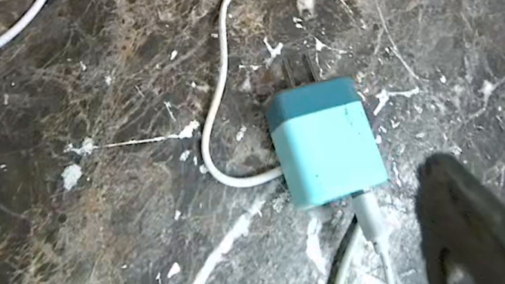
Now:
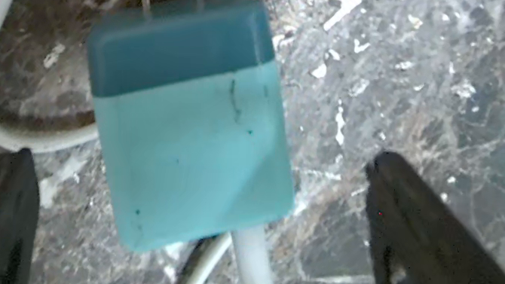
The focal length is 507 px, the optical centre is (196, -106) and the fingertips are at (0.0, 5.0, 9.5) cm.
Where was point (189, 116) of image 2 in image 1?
[330, 125]
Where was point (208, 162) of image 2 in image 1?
[343, 146]
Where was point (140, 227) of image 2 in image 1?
[319, 185]
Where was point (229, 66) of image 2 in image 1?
[343, 102]
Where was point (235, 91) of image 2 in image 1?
[348, 114]
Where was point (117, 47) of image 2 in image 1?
[290, 96]
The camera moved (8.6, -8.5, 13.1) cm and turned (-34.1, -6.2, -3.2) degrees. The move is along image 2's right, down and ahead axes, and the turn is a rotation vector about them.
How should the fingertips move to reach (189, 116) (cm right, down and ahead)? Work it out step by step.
Same point in image 1: (330, 125)
Lens distortion: small
Corrected for the turn = (330, 125) rotated by (34.1, 6.2, 3.2) degrees = (374, -182)
Parallax in y = -182 - 116 = -298 px
Pixels from centre = -182 - (-106) = -76 px
Depth = (focal length * move down - pixels from centre * move ahead) / parallax = (507 * (-8.5) - (-76) * 13.1) / (-298) = (-4309.5 - (-995.6)) / (-298) = -3313.9 / (-298) = 11.1 cm
Right of the camera: about -0.2 cm
Down from the camera: about 4.6 cm
Offset = (right, down, depth) - fingertips = (-0.2, 4.6, 11.1) - (0.0, 5.0, 9.5) = (-0.2, -0.4, 1.6) cm
Between the fingers? no
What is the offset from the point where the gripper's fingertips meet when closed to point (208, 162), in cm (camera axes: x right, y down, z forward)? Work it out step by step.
Same point in image 1: (343, 146)
Lens distortion: small
Corrected for the turn = (343, 146) rotated by (34.1, 6.2, 3.2) degrees = (382, -163)
Parallax in y = -163 - 162 = -325 px
Pixels from centre = -163 - (-106) = -57 px
Depth = (focal length * move down - pixels from centre * move ahead) / parallax = (507 * (-8.5) - (-57) * 13.1) / (-325) = (-4309.5 - (-746.7)) / (-325) = -3562.8 / (-325) = 11.0 cm
Right of the camera: about 0.3 cm
Down from the camera: about 5.5 cm
Offset = (right, down, depth) - fingertips = (0.3, 5.5, 11.0) - (0.0, 5.0, 9.5) = (0.3, 0.5, 1.5) cm
Between the fingers? maybe
